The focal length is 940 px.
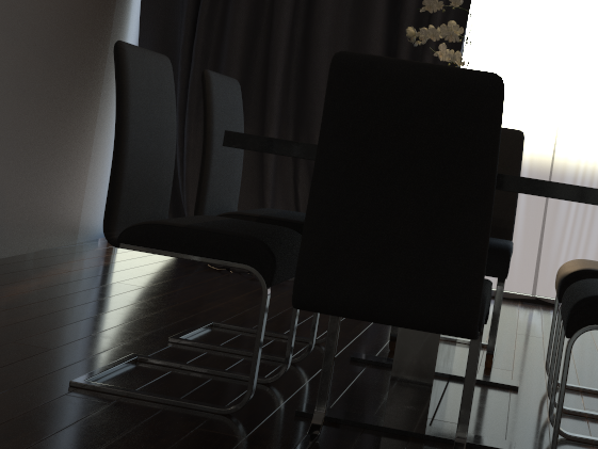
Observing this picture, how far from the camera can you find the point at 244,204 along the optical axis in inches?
220

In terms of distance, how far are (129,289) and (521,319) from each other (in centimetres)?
205

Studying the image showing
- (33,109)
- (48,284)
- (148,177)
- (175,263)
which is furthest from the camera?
(175,263)

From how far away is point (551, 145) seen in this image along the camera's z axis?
5558 mm

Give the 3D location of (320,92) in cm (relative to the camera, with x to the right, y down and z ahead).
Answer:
(12, -78, 553)

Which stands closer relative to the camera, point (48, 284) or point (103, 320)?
point (103, 320)

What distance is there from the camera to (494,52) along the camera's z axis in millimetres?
5540

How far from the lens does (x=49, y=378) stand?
111 inches

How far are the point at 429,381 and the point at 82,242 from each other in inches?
135

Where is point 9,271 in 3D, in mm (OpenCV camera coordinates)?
(-1254, 195, 4407)

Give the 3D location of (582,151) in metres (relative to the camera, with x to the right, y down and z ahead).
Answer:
(1.70, -0.43, 5.48)

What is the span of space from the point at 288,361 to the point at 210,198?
2.39ft

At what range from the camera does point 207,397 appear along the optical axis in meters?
2.80

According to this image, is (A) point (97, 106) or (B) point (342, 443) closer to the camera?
(B) point (342, 443)

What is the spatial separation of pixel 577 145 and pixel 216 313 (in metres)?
2.62

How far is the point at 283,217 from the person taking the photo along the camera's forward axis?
3.36 metres

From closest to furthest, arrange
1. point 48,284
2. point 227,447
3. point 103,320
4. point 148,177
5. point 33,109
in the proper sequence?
point 227,447, point 148,177, point 103,320, point 48,284, point 33,109

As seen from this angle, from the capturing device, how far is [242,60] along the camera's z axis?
18.2ft

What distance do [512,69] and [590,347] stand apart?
1.92 meters

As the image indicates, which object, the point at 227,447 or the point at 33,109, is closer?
the point at 227,447

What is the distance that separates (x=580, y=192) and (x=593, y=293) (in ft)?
1.28

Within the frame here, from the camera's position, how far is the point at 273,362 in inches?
131

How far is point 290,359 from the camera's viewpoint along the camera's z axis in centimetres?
301
